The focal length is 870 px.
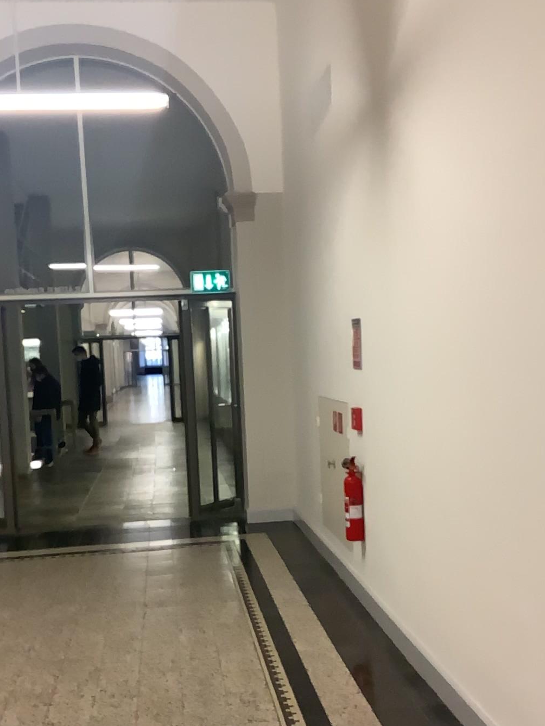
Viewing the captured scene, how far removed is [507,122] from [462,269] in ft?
2.16

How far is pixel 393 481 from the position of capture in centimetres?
451

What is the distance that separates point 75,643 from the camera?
15.1ft

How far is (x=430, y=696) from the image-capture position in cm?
378

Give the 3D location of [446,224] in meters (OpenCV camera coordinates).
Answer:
(0.70, -0.55, 3.55)

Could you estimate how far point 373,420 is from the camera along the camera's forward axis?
482cm

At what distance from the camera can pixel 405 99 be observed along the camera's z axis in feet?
13.2

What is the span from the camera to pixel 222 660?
4306 mm

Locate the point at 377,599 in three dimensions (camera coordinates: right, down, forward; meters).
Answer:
(0.60, 1.34, 4.90)

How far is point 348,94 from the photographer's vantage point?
16.4 ft

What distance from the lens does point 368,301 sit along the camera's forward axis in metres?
4.78

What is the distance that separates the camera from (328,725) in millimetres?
3497

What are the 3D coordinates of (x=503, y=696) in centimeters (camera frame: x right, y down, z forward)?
(83, 121, 310)
